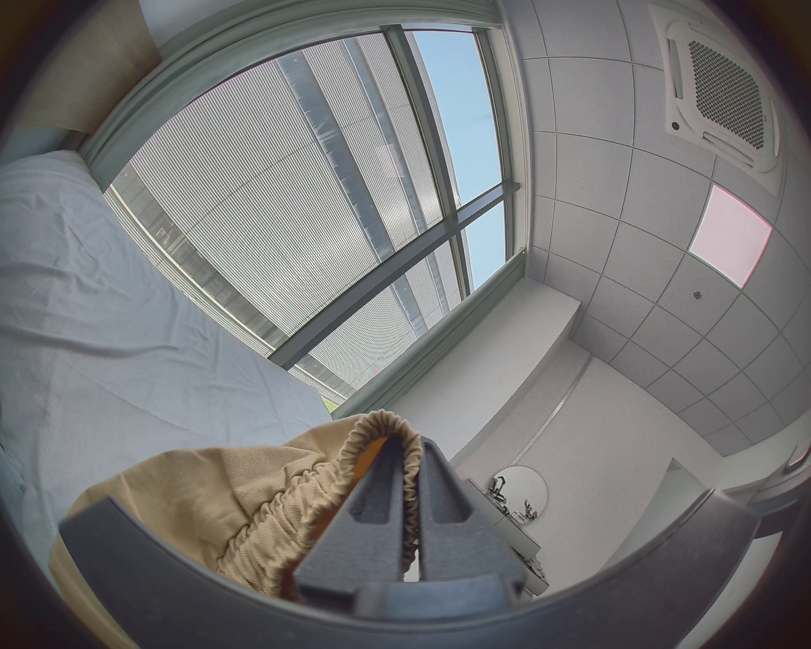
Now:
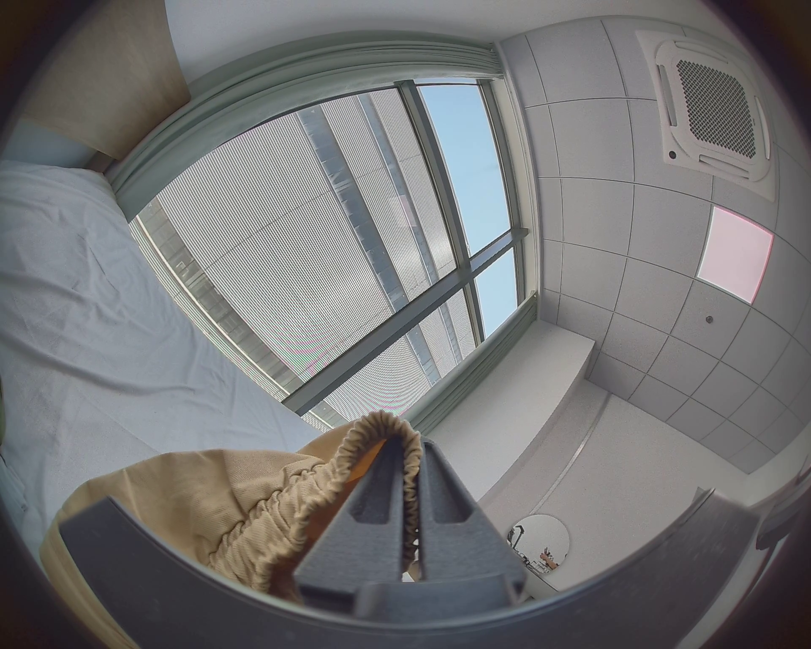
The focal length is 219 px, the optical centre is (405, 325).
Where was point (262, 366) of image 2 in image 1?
[250, 327]
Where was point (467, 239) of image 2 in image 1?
[457, 190]
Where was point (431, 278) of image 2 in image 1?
[420, 231]
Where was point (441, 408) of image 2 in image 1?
[425, 360]
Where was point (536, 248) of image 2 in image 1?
[527, 203]
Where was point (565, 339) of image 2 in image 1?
[551, 298]
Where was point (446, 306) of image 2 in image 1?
[434, 257]
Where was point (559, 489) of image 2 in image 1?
[539, 443]
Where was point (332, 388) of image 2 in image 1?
[317, 340]
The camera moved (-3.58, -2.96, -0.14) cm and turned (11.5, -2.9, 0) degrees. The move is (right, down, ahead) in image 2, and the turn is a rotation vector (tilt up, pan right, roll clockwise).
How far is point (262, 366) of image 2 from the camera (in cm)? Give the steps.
Same point in image 1: (250, 327)
Lens distortion: too large to triangulate
Depth ~ 113.7 cm
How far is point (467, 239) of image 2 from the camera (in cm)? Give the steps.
Same point in image 1: (457, 190)
Lens distortion: too large to triangulate
Depth ~ 177.0 cm
